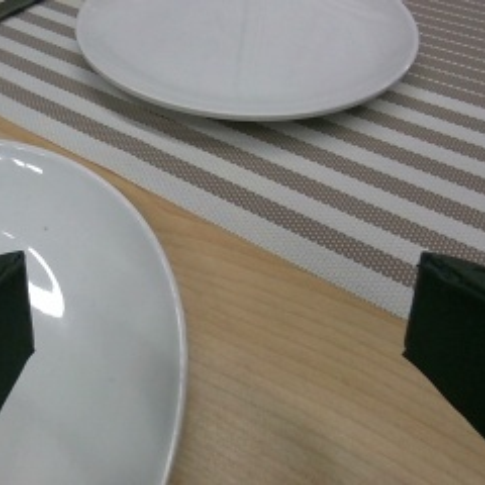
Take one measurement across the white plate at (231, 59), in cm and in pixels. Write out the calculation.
Real span ≈ 17.2 cm
Edge pixels: (87, 60), (411, 60)
Span in the image = 411 - 87 = 324 px
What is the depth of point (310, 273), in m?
0.174
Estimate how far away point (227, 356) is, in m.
0.153
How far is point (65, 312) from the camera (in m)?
0.155
